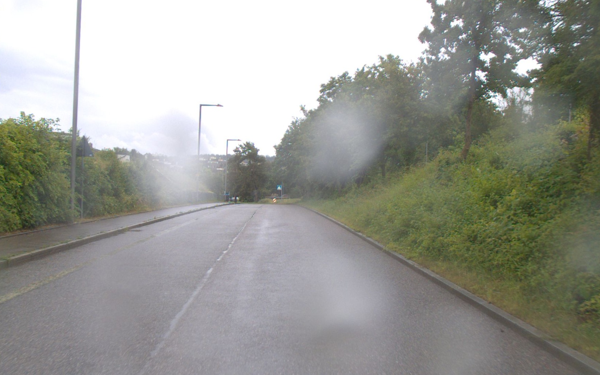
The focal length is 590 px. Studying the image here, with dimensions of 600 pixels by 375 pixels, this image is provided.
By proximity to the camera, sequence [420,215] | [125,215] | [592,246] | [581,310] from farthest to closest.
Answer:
[125,215] > [420,215] > [592,246] > [581,310]

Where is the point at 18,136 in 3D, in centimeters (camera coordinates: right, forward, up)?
(-799, 1654, 139)

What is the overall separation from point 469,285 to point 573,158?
3878 mm

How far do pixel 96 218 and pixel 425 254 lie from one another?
14.1 meters

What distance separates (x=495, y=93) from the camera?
2154 cm

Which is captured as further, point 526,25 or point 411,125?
point 411,125

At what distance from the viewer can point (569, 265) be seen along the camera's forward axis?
7.16m

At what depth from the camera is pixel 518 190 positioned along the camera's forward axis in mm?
11739

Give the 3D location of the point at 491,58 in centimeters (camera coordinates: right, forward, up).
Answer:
(741, 2297, 476)

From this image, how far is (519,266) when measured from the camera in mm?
8233

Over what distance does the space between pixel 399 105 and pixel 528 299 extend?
24.4 meters

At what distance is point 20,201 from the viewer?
15.4 meters

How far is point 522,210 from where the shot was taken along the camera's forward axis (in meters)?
10.1

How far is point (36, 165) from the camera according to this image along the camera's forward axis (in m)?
15.9

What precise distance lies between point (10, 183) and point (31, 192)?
2.43 feet

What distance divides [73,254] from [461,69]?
15.4m

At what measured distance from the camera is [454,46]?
21205 mm

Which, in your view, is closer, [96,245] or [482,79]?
[96,245]

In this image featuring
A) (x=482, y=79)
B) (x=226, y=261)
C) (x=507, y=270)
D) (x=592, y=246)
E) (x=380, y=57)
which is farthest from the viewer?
(x=380, y=57)

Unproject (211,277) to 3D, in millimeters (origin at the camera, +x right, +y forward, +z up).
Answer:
(-1446, 9598, -1397)

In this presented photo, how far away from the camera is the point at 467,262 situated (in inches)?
389

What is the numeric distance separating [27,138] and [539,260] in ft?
46.0

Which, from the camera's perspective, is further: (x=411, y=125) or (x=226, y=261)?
(x=411, y=125)
